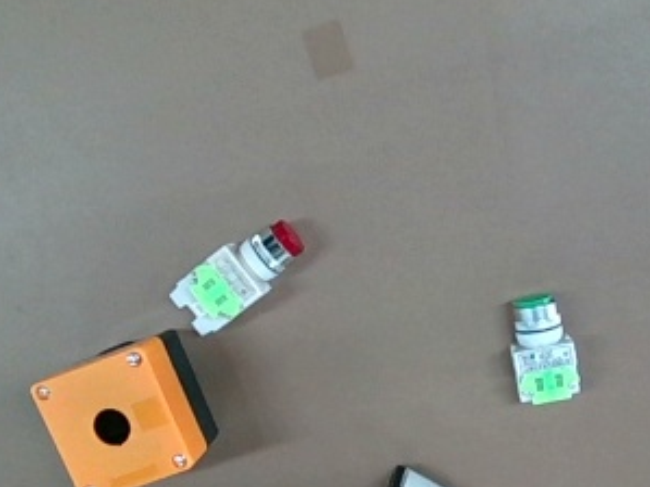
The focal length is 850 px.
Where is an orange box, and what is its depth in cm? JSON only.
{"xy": [129, 418], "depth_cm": 47.6}
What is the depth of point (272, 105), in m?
0.503
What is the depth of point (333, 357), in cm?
53.5
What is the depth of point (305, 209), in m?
0.516
